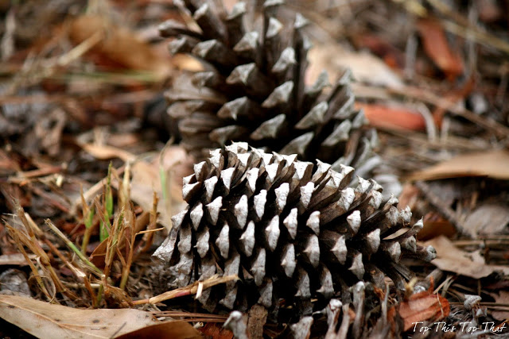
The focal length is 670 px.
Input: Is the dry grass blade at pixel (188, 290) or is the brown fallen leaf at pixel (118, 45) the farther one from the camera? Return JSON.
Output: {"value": "brown fallen leaf"}
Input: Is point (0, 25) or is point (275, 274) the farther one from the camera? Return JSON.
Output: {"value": "point (0, 25)"}
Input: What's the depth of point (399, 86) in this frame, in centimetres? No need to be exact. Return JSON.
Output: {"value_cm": 36}
